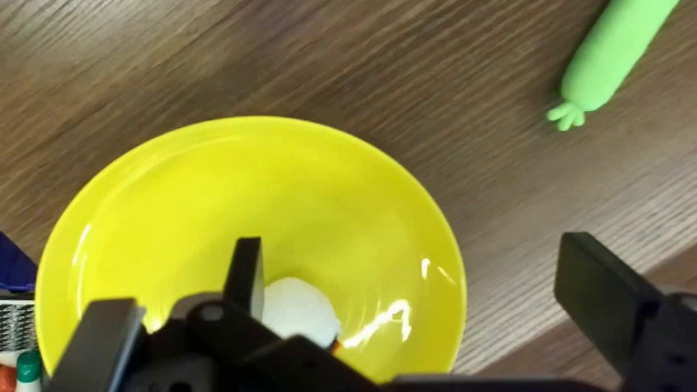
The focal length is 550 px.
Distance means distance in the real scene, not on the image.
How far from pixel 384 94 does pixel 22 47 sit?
0.143m

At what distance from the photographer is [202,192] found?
22.7 centimetres

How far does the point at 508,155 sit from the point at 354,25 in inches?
3.62

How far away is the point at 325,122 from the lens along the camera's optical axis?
0.232 meters

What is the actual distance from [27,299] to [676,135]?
2.158 ft

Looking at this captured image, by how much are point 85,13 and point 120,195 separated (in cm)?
7.1

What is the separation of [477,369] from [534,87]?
0.149 metres

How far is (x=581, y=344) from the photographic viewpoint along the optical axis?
0.298 metres

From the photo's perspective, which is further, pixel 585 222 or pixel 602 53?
pixel 585 222

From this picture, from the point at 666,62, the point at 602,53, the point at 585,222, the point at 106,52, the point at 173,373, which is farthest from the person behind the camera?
the point at 585,222

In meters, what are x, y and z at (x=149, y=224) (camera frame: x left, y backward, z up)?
(0.085, -0.228, -0.012)

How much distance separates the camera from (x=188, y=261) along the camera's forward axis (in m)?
0.239

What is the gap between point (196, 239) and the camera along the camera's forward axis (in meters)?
0.235

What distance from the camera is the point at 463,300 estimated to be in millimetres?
246

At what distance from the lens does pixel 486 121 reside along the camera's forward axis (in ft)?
0.801

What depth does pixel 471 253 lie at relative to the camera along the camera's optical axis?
0.877 feet

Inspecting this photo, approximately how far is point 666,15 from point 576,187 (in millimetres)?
80

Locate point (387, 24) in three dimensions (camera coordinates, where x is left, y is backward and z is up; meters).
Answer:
(-0.015, -0.222, 0.070)

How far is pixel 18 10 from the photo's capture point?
0.643 feet

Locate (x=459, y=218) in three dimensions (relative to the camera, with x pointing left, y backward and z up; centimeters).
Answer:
(-5.2, -25.9, -1.0)

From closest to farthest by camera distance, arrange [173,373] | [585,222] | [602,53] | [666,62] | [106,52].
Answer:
[173,373] < [106,52] < [602,53] < [666,62] < [585,222]

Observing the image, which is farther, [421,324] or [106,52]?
[421,324]

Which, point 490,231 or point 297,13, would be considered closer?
point 297,13
